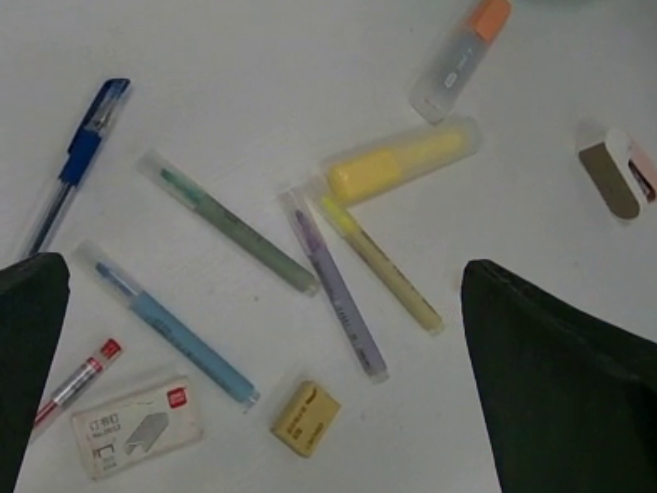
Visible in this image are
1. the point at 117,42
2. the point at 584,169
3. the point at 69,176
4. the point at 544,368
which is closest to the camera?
the point at 544,368

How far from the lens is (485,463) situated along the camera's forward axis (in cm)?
40.0

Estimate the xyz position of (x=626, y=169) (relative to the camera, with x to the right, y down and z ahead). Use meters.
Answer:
(0.206, -0.054, 0.463)

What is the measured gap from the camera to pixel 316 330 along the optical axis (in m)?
0.37

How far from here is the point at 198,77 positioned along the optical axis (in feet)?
1.19

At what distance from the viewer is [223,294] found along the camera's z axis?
34.6cm

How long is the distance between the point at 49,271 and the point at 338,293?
0.24 m

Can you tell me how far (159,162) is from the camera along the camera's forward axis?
0.34m

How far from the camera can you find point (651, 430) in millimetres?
76

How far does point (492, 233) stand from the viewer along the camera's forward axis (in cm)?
43.3

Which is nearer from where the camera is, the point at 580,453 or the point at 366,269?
the point at 580,453

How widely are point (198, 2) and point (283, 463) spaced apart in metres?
0.26

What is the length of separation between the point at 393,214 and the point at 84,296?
18.7cm

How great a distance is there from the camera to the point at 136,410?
0.996 ft

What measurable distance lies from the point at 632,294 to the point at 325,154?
0.25 meters

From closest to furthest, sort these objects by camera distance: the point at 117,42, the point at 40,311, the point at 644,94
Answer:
the point at 40,311 → the point at 117,42 → the point at 644,94

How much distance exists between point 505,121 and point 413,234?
4.65 inches

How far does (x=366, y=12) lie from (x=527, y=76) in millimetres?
133

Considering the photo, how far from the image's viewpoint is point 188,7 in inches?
14.43

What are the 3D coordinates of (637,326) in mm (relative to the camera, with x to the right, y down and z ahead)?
(215, 55, 474)

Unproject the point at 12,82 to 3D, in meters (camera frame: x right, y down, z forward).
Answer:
(-0.161, -0.083, 0.316)

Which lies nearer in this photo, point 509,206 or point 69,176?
point 69,176

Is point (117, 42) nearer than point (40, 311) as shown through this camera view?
No
